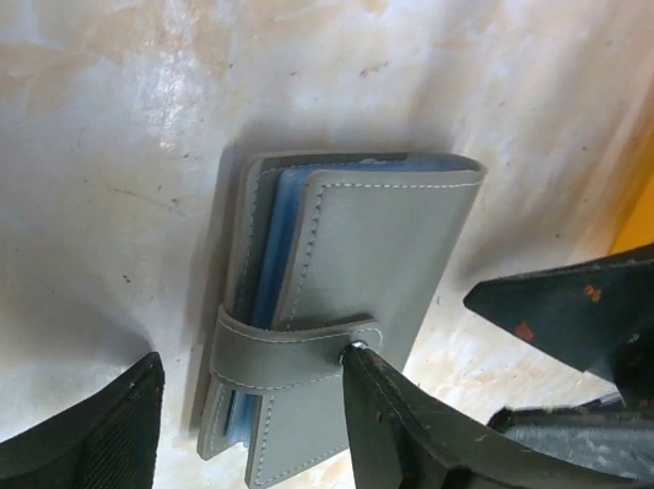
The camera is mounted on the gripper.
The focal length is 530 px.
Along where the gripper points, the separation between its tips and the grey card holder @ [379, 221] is 2.1 cm.
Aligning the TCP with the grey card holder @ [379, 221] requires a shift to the right.
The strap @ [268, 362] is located 0.9 cm from the end effector's fingertips.
